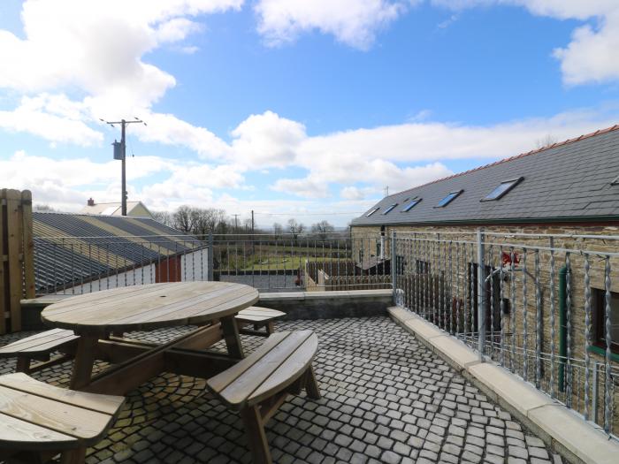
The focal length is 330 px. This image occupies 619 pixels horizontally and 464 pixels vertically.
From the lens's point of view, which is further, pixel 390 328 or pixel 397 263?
pixel 397 263

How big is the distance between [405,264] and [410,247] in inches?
16.2

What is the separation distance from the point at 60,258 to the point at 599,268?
1162 centimetres

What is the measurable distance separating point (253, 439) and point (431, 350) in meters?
2.29

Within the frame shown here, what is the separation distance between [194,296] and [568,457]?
257 cm

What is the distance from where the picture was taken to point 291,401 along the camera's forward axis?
2455mm

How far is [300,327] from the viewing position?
173 inches

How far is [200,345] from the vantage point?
2.87m

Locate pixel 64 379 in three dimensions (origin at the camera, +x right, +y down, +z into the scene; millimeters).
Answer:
(-2099, 1268, 2865)

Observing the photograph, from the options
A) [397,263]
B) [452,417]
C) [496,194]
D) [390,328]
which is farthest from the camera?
[496,194]

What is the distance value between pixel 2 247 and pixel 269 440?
13.8 feet

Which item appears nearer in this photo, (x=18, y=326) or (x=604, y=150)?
(x=18, y=326)

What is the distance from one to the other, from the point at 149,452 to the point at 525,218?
9.56m

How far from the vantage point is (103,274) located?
7.58 m

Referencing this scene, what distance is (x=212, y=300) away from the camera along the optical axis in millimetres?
2512

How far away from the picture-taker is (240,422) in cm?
220

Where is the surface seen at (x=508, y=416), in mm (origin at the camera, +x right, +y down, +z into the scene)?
(1323, 1232, 2225)

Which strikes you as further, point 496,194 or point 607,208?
point 496,194

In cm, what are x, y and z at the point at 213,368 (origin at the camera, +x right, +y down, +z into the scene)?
(-68, 97, 237)

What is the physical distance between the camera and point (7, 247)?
4.11 meters

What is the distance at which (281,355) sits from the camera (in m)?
2.16

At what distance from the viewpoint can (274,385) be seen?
173cm

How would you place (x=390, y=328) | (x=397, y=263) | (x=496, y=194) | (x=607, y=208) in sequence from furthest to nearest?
(x=496, y=194) > (x=607, y=208) > (x=397, y=263) > (x=390, y=328)
